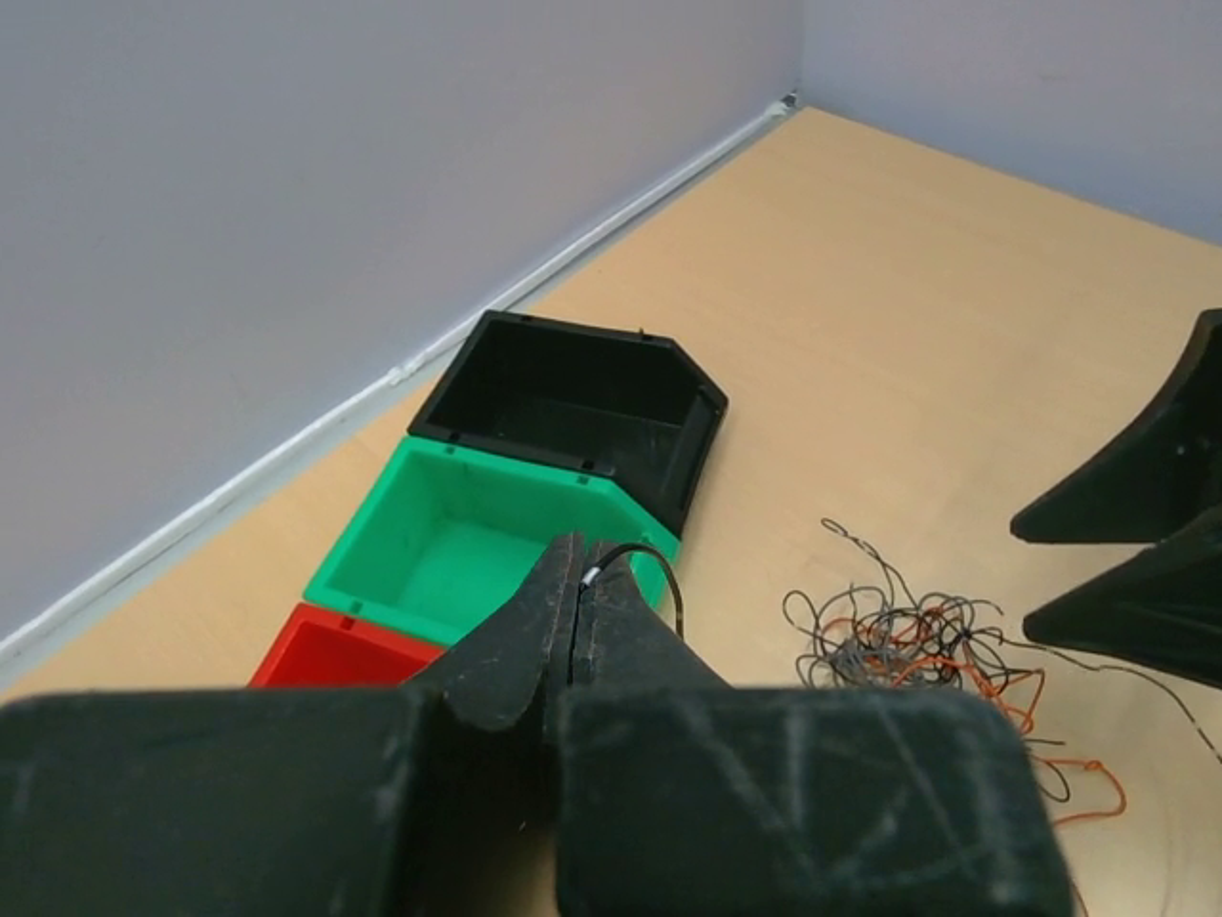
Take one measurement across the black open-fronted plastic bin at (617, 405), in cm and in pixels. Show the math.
True span ≈ 18.1 cm
Edge pixels: (459, 355), (709, 451)
Apparent span = √((709 - 459)² + (451 - 355)²) = 268 px
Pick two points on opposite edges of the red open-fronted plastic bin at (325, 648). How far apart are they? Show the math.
True span ≈ 8.9 cm
Edge pixels: (272, 645), (438, 645)
Apparent span = 438 - 272 = 166 px
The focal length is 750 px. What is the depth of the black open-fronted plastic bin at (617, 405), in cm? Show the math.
Depth = focal length · true span / apparent span = 750 · 18.1 / 268 = 50.7 cm
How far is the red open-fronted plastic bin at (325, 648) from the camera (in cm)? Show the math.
Depth = focal length · true span / apparent span = 750 · 8.9 / 166 = 40.2 cm
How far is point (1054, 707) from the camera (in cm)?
40.6
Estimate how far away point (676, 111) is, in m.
0.715
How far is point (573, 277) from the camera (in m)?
0.668
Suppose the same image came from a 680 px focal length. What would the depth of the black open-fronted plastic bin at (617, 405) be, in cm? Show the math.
Depth = focal length · true span / apparent span = 680 · 18.1 / 268 = 45.9 cm
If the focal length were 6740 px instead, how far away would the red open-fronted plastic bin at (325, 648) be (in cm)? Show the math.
Depth = focal length · true span / apparent span = 6740 · 8.9 / 166 = 361.4 cm
